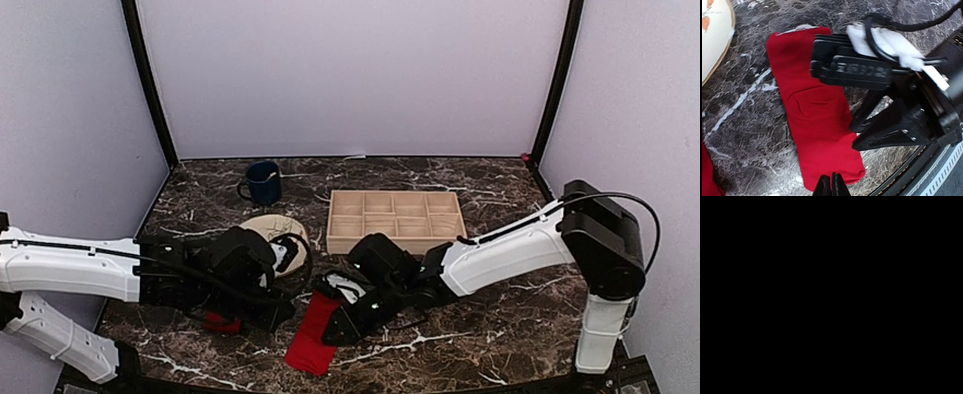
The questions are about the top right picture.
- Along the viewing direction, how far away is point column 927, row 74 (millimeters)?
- Looks like 100 millimeters.
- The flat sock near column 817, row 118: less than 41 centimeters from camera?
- Yes
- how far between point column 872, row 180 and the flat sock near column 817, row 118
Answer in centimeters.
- Around 12.4 centimeters.
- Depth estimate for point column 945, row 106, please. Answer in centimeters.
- Depth: 8.8 centimeters.
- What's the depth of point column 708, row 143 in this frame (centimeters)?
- Around 15.3 centimeters.
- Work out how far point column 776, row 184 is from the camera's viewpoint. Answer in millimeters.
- About 172 millimeters from the camera.
